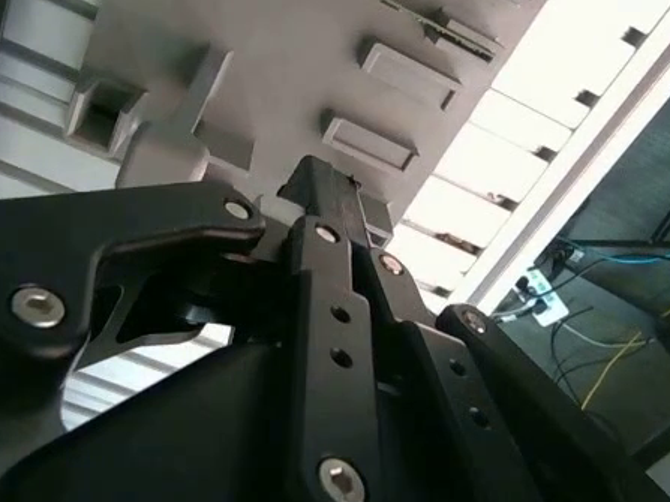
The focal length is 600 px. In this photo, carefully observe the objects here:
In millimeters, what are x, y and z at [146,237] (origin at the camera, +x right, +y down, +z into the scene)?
(-31, -2, 94)

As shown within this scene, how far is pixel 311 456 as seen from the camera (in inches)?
2.66

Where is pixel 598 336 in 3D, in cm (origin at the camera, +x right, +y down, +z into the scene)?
(64.2, 20.7, 152.1)

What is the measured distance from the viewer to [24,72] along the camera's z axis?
33.2cm

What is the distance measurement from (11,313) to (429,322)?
76mm

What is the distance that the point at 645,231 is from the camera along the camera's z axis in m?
1.384

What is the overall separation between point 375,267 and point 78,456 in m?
0.076

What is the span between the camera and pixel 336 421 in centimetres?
7.4

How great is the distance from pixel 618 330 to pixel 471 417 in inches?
62.16

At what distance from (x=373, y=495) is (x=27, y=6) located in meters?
0.343

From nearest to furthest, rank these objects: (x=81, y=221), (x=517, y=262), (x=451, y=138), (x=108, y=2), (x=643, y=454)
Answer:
1. (x=81, y=221)
2. (x=108, y=2)
3. (x=451, y=138)
4. (x=517, y=262)
5. (x=643, y=454)

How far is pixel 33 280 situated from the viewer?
0.074 meters

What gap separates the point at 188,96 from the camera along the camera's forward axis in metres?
0.258

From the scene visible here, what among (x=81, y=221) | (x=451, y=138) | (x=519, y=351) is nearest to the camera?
(x=81, y=221)

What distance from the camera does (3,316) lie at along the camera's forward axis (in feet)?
0.220

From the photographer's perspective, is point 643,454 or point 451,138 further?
point 643,454

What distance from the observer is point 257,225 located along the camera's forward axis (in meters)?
0.115

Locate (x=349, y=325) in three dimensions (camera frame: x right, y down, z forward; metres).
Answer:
(0.002, 0.012, 0.095)

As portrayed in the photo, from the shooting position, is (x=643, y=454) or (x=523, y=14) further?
(x=643, y=454)

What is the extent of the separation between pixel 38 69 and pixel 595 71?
327mm

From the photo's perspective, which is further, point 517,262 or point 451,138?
point 517,262

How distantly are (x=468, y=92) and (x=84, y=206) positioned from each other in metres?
0.293

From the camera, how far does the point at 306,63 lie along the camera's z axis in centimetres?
33.2
